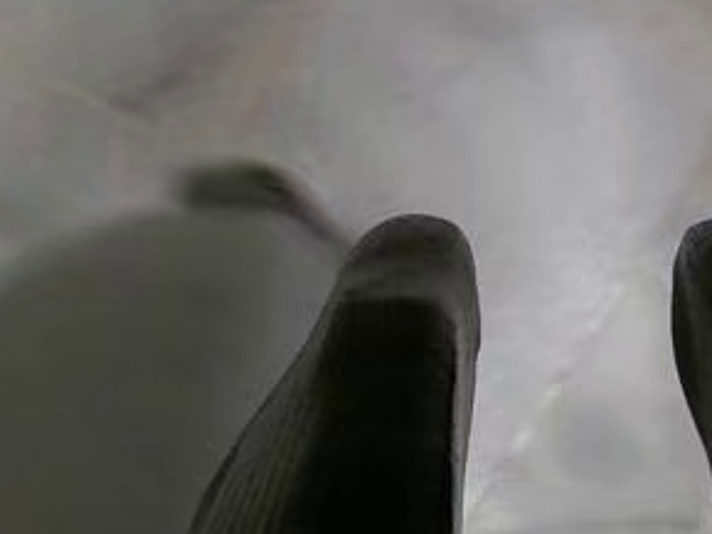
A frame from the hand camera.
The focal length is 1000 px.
distance from camera to the point at <23, 171> (millimetres)	645
the point at <289, 151> / the point at <493, 107> distance (millimetres)	133
the point at <644, 114> camera depth (millimetres)	620
Euclidean the point at <13, 210>–the point at <644, 114> (millimetres)	407
the point at <493, 107> depth value (millimetres)	623
the point at <11, 13> depth (millimetres)	639
the point at <13, 210> depth estimate (millimetres)	647
